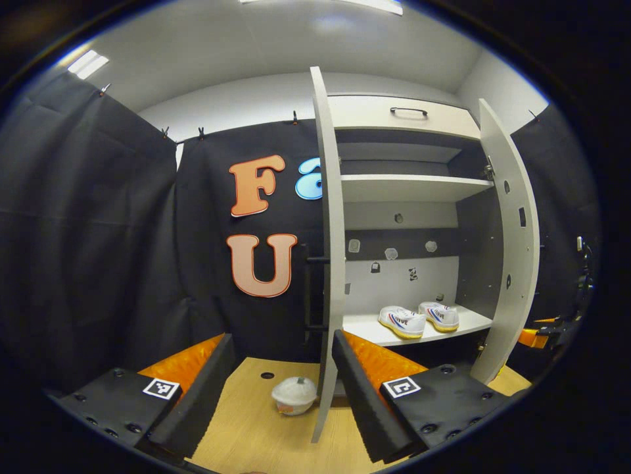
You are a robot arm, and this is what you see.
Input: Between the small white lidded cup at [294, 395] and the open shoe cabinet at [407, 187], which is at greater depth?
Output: open shoe cabinet
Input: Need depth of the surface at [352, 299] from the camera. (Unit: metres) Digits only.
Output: 0.754
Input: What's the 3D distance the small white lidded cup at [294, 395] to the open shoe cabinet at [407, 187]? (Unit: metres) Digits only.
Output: 0.716
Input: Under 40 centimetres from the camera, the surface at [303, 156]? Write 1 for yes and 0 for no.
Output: 0
